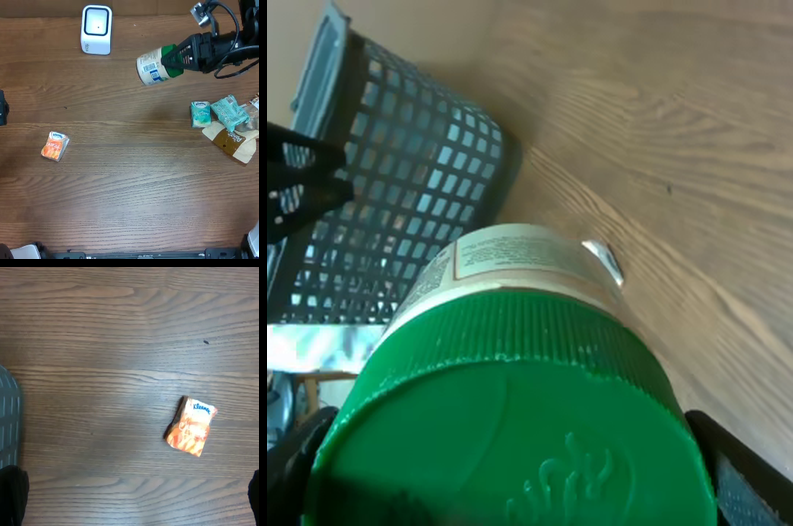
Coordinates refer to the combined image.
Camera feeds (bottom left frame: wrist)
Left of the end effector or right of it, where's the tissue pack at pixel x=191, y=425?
right
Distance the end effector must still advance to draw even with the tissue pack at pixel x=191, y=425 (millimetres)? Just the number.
203
